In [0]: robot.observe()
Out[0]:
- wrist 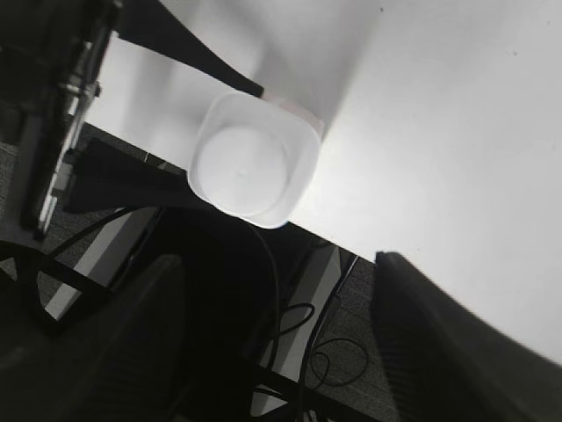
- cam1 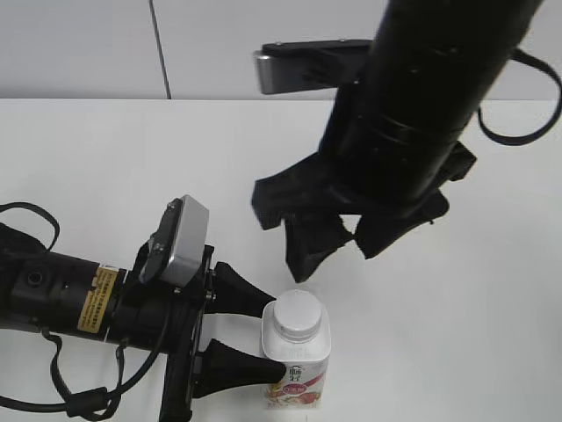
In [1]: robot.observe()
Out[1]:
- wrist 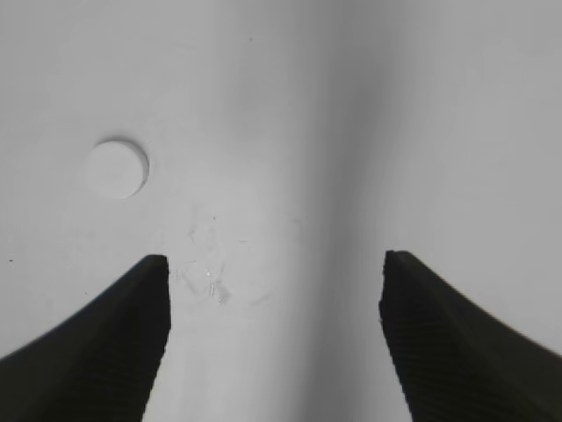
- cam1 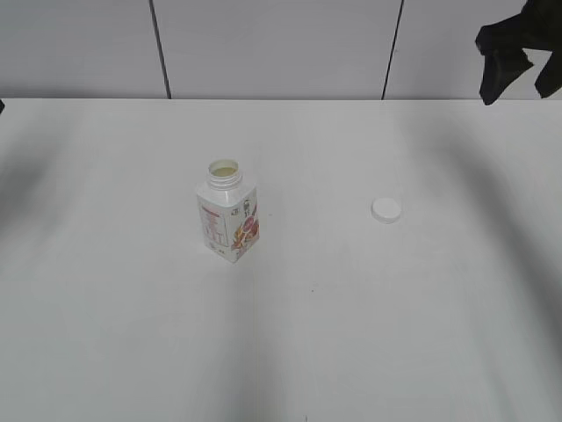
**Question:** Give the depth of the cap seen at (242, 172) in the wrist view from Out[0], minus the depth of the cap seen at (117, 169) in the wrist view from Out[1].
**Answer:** -11.2cm

